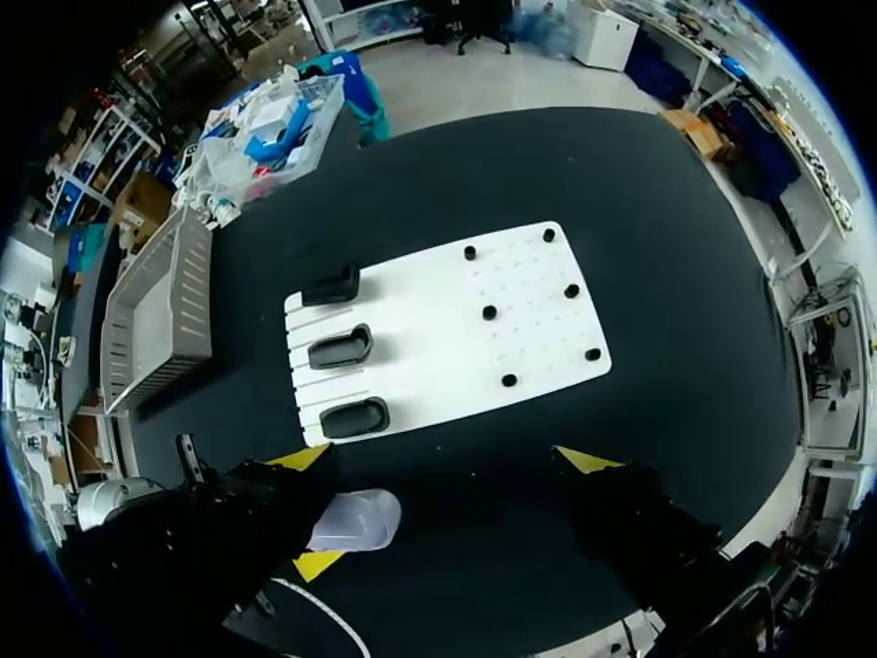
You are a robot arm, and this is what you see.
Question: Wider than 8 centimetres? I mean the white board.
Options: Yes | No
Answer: Yes

